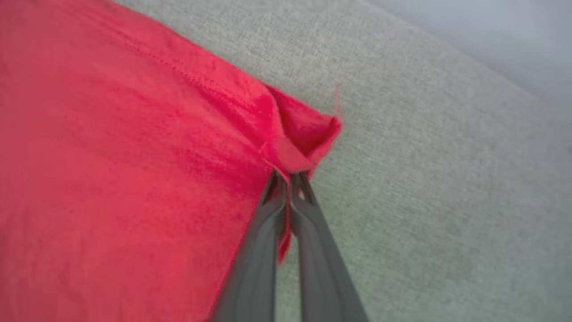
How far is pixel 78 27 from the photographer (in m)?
0.125

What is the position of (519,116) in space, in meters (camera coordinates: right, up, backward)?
(0.166, 0.029, -0.145)

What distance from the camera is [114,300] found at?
0.109 metres

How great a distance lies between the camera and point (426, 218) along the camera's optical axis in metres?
0.128

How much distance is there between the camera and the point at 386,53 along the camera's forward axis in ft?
0.457

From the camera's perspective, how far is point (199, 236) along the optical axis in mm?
117

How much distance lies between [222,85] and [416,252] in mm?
150

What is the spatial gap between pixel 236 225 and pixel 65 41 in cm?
15.0

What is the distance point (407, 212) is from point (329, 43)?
11.4 cm

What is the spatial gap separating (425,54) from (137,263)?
0.708ft

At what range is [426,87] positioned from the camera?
0.138 m

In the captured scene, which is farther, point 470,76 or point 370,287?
point 470,76

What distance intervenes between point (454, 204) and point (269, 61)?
0.142 metres

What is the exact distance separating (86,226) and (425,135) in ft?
0.663

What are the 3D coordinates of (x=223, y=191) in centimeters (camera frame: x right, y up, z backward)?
(-3.4, -1.9, -12.1)

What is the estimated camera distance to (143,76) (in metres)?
0.125

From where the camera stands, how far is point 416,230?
0.415 feet

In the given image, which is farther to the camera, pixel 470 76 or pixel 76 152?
pixel 470 76

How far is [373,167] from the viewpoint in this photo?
128mm

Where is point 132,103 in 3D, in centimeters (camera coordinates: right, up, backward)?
(-8.7, 3.1, -12.3)
